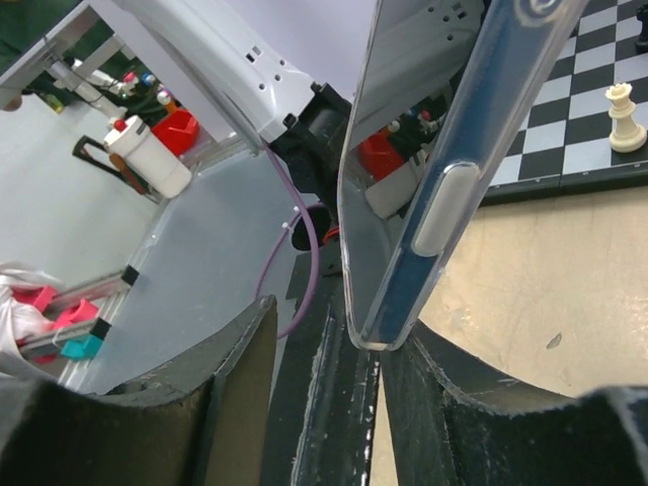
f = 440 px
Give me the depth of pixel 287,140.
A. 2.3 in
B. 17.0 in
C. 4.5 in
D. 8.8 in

B.

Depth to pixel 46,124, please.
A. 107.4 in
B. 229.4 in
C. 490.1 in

A.

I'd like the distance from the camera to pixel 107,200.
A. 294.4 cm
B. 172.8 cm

A.

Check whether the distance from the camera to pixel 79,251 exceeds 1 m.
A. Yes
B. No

A.

